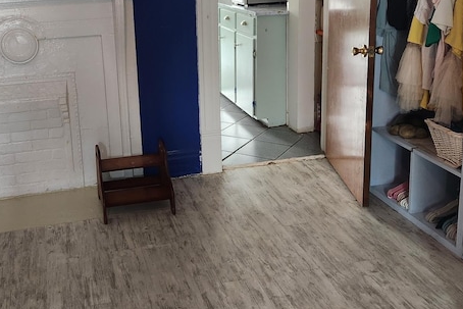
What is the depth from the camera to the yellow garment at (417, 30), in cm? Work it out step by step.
Edge pixels: (415, 15), (408, 42)
Real size across the view: about 13.6 cm
Apparent size = sqrt((415 - 408)^2 + (42 - 15)^2) = 28 px
Focal length: about 550 px
Depth = focal length * real size / apparent size = 550 * 13.6 / 28 = 267.1 cm
